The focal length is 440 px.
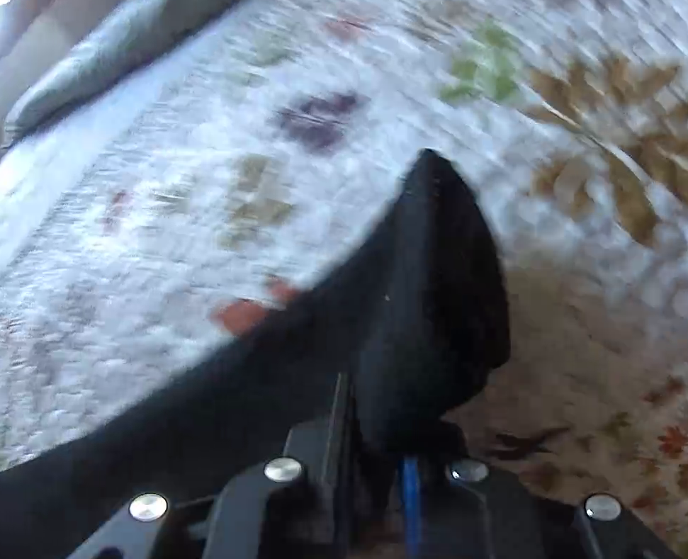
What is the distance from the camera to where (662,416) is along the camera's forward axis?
13.3cm

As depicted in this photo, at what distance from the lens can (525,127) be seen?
8.60 inches

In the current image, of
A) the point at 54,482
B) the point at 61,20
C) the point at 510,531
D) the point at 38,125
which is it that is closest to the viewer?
the point at 510,531

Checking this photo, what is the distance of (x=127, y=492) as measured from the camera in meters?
0.211

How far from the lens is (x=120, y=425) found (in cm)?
23.4

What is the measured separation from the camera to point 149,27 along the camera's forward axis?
739 millimetres

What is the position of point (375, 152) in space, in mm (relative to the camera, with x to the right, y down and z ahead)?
(20, -81, 269)

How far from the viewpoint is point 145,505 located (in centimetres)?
6.3

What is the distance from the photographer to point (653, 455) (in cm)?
12.8

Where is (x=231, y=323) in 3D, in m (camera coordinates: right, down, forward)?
(-0.068, 0.026, 0.257)

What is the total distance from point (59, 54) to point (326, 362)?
2.129 metres

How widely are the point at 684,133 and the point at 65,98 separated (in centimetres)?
135.2

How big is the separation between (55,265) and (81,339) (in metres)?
0.217

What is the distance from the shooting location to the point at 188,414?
21.3cm

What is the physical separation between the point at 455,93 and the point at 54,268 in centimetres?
51.3

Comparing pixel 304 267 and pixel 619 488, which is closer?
pixel 619 488

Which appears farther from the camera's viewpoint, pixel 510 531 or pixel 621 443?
pixel 621 443

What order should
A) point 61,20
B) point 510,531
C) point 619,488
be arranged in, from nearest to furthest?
point 510,531 → point 619,488 → point 61,20

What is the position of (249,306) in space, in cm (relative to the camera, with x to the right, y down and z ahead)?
(-5.7, 1.6, 25.7)

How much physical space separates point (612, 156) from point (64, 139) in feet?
3.745

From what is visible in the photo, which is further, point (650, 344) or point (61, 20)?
point (61, 20)

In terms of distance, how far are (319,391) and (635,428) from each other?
0.136 metres

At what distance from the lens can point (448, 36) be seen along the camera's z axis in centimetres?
29.6
